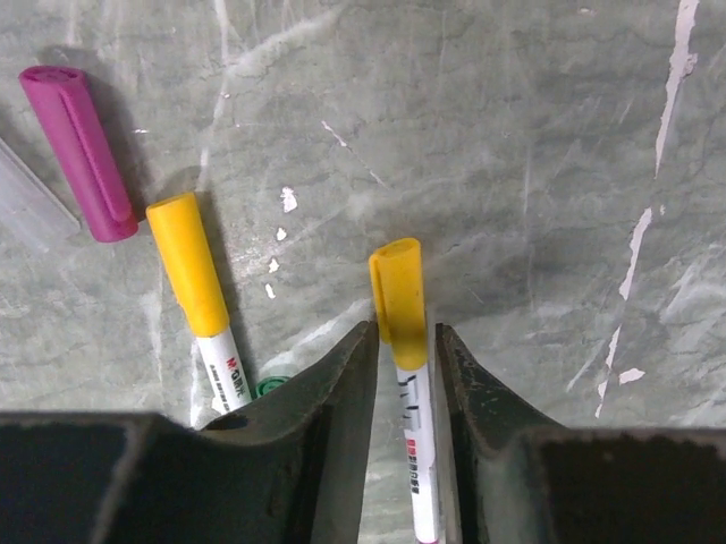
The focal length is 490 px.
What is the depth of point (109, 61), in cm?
11.4
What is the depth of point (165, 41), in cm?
11.2
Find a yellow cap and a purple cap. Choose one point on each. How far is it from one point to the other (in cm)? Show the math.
Yellow cap: at (178, 237), depth ≈ 12.6 cm
Purple cap: at (55, 84), depth ≈ 10.6 cm
Difference across the image ≈ 3.7 cm
Depth difference = 12.6 − 10.6 = 2.0 cm
Straight-line distance = √(difference across the image² + depth difference²) = √(3.7² + 2.0²) = 4.2 cm
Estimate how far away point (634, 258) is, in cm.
14.8
